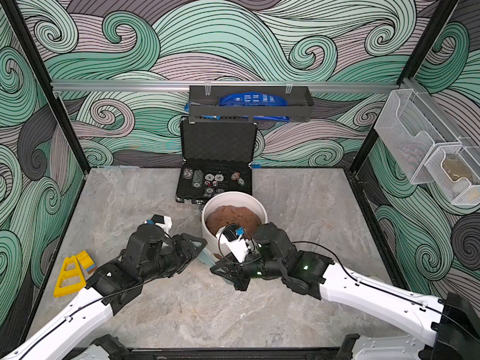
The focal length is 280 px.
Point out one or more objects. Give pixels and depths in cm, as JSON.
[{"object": "black corner frame post", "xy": [78, 155], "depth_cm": 119.5}, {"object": "black poker chip case", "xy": [217, 155], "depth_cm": 117.9}, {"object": "blue object on shelf", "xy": [226, 100], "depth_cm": 94.9}]
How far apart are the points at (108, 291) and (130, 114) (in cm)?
75.1
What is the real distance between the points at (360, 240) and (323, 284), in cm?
57.9
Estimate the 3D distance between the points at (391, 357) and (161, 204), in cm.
82.6
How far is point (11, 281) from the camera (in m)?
0.808
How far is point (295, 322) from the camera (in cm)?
82.8
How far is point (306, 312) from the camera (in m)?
0.848
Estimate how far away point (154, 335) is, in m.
0.806
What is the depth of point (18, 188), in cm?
83.8
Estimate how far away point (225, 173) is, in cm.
120.1
